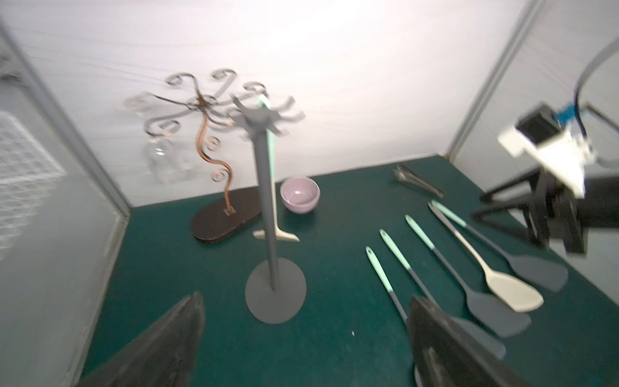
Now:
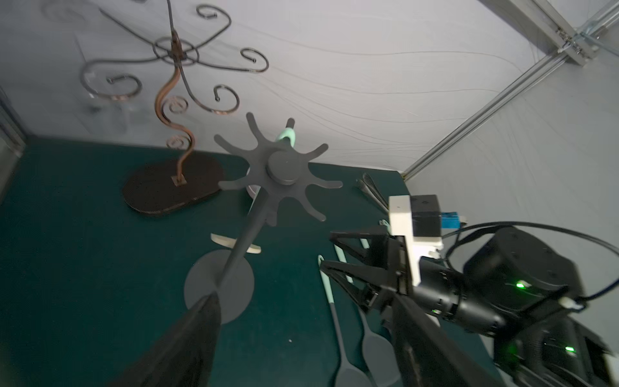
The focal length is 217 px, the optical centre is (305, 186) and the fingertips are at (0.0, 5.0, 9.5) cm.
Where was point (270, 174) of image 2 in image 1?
[248, 120]
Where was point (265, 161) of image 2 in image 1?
[244, 115]
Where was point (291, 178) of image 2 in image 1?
[262, 116]
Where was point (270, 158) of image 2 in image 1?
[247, 112]
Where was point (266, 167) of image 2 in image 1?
[245, 118]
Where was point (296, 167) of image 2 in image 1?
[266, 111]
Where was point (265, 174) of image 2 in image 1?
[246, 123]
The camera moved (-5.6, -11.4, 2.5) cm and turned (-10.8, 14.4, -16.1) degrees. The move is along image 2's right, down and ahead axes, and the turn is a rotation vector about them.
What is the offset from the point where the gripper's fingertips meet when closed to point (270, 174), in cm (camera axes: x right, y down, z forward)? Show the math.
Match in image 1: (248, 120)
Lens distortion: small
Without the rotation = (248, 120) rotated by (10.8, -14.4, 16.1) degrees = (208, 38)
Disparity in y = 38 - 174 = -136 px
Pixels from centre = 38 - 186 = -148 px
Depth = (focal length × move down - pixels from centre × move ahead) / disparity = (217 × (-11.4) - (-148) × 2.5) / (-136) = (-2473.8 - (-370)) / (-136) = -2103.8 / (-136) = 15.5 cm
Right of the camera = (x - centre x) × depth / focal length = (270 - 305) × 15.5 / 217 = -2.5 cm
Down from the camera = (y - centre y) × depth / focal length = (174 - 186) × 15.5 / 217 = -0.9 cm
From the fingertips = (right, down, depth) - fingertips = (-2.5, -0.9, 15.5) - (0.0, 5.0, 9.5) = (-2.5, -5.9, 6.0) cm
Between the fingers? no
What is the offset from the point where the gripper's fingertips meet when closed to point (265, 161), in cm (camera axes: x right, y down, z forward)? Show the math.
Match in image 1: (244, 115)
Lens distortion: small
Without the rotation = (244, 115) rotated by (10.8, -14.4, 16.1) degrees = (205, 29)
Disparity in y = 29 - 161 = -132 px
Pixels from centre = 29 - 186 = -157 px
Depth = (focal length × move down - pixels from centre × move ahead) / disparity = (217 × (-11.4) - (-157) × 2.5) / (-132) = (-2473.8 - (-392.5)) / (-132) = -2081.3 / (-132) = 15.8 cm
Right of the camera = (x - centre x) × depth / focal length = (265 - 305) × 15.8 / 217 = -2.9 cm
Down from the camera = (y - centre y) × depth / focal length = (161 - 186) × 15.8 / 217 = -1.8 cm
From the fingertips = (right, down, depth) - fingertips = (-2.9, -1.8, 15.8) - (0.0, 5.0, 9.5) = (-2.9, -6.8, 6.3) cm
Between the fingers? no
